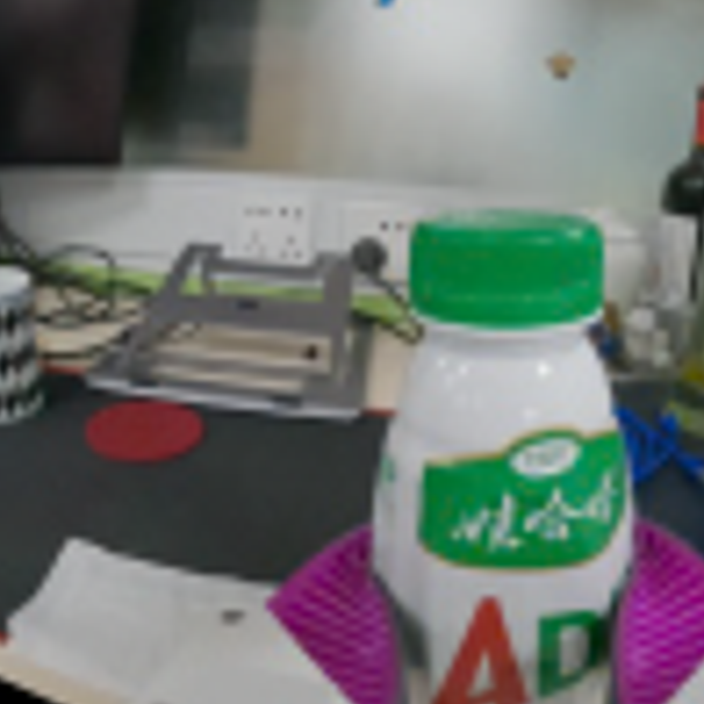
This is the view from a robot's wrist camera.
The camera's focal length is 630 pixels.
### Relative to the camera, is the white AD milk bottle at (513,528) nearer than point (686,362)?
Yes

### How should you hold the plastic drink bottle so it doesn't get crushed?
Gently, around its sides

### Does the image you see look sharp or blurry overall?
Blurry overall

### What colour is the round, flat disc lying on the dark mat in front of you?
Red

